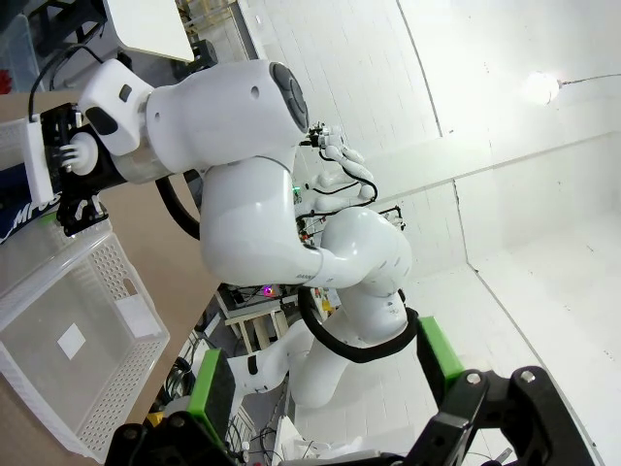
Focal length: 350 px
the surface at (384, 60) depth beyond the surface at (111, 83) ... 9.8 ft
more distant of the surface at (547, 225) / the surface at (133, 415) ... the surface at (547, 225)
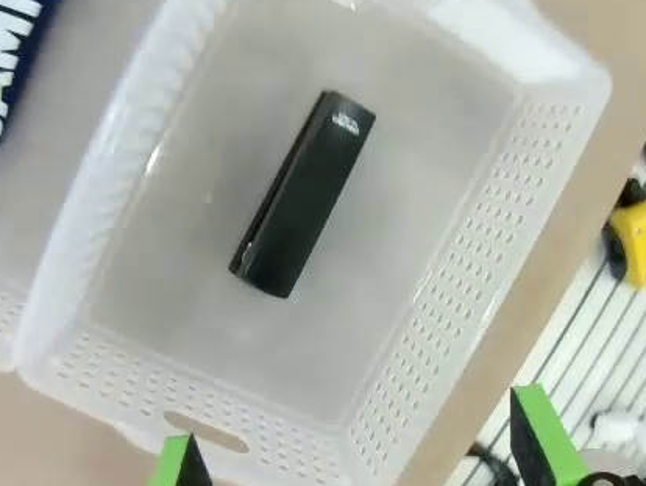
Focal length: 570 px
the surface at (645, 318) depth beyond the surface at (440, 382) ... 0.7 ft
